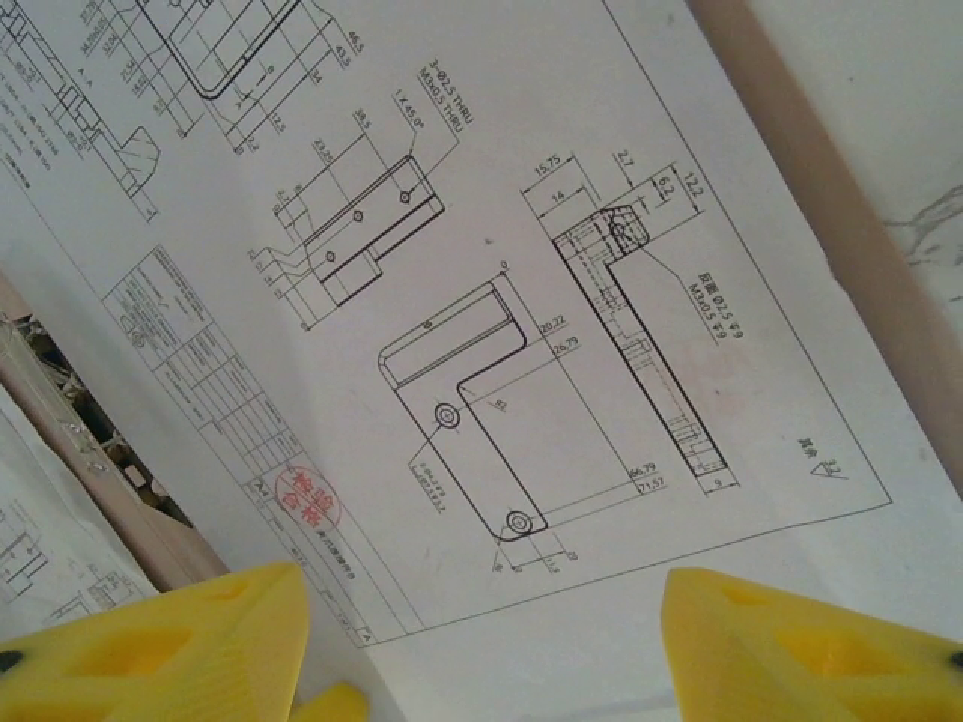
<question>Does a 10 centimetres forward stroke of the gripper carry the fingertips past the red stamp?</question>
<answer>yes</answer>
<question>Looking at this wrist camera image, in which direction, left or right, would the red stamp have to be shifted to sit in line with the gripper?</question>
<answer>right</answer>
